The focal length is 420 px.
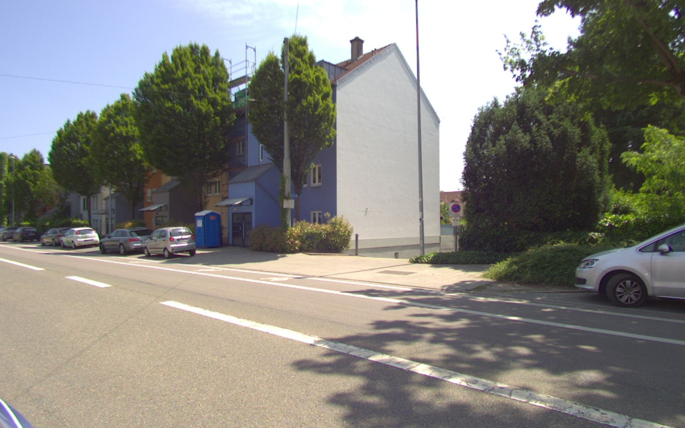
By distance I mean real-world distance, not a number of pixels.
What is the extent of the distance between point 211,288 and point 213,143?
21371 mm

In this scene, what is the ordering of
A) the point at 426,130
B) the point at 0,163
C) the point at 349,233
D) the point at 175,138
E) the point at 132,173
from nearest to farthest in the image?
1. the point at 349,233
2. the point at 175,138
3. the point at 426,130
4. the point at 132,173
5. the point at 0,163

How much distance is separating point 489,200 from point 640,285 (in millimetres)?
8857

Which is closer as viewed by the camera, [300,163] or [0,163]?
[300,163]

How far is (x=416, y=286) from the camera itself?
10592 millimetres

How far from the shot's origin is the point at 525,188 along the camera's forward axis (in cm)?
1463

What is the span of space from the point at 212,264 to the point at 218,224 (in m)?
7.93

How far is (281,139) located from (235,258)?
6395 mm

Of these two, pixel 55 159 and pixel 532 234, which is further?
pixel 55 159

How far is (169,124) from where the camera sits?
25837 millimetres

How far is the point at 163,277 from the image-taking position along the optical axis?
482 inches

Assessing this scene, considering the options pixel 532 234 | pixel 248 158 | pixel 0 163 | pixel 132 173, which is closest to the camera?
pixel 532 234

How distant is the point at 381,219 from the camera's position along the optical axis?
87.8 ft

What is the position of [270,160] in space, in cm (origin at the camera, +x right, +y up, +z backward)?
(-400, 287, -2315)

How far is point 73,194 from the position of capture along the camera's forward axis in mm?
52655

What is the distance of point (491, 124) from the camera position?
16076 mm

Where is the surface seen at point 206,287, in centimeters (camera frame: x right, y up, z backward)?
(-323, -171, -1000)

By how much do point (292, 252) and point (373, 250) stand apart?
22.9 feet

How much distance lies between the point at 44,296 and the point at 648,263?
11.8m

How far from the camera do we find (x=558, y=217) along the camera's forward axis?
1453 centimetres

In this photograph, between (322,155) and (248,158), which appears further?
(248,158)

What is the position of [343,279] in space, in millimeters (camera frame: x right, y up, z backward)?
(34, -1864, -12265)

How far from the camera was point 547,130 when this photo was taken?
1469cm
